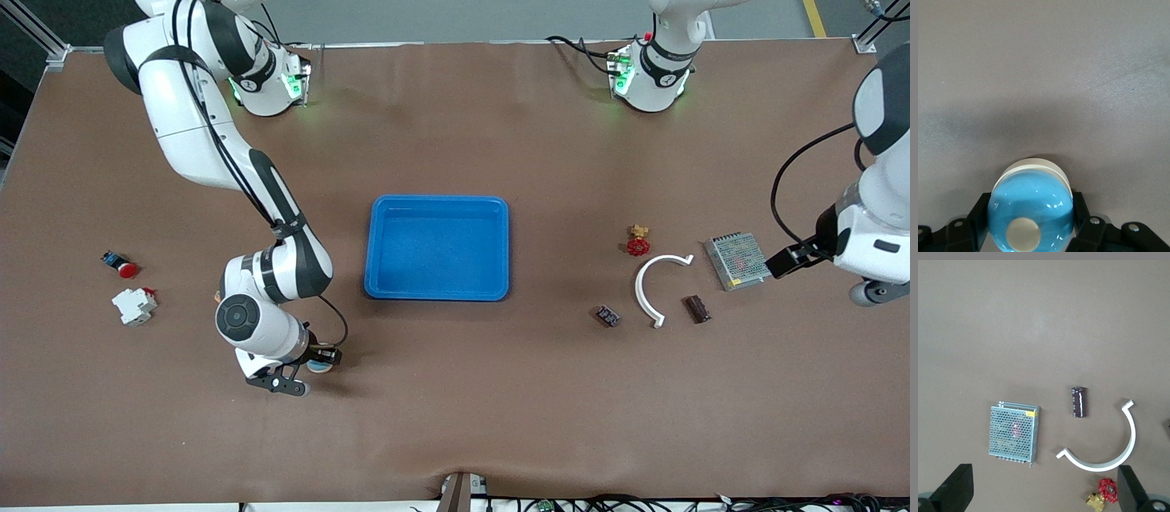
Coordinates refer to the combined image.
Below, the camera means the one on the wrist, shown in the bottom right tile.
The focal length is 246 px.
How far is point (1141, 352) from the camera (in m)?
0.50
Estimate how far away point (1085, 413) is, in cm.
51.6
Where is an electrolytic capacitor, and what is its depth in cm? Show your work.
Position in the image: (1078, 402)
Edges: (1078, 386), (1078, 417)
Size in pixels = 417 − 386 = 31 px
Actual size ≈ 6.3 cm
Distance from the camera = focal length × actual size / size in pixels = 246 × 6.3 / 31 = 50.0 cm
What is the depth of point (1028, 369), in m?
0.55
